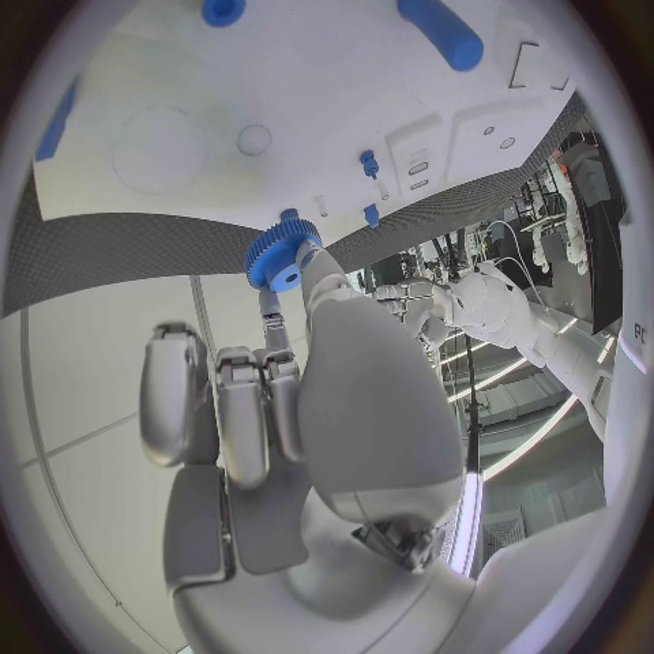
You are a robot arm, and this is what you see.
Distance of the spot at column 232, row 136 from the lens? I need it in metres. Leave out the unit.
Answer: 0.085
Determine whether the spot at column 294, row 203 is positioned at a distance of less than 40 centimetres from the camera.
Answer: yes
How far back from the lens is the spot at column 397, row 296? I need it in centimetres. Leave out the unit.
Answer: 29.1
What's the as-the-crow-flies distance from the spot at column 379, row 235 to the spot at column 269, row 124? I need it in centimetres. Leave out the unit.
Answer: 35.2
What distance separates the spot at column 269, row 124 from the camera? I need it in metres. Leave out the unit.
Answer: 0.088
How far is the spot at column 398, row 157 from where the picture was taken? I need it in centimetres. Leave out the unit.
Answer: 13.9
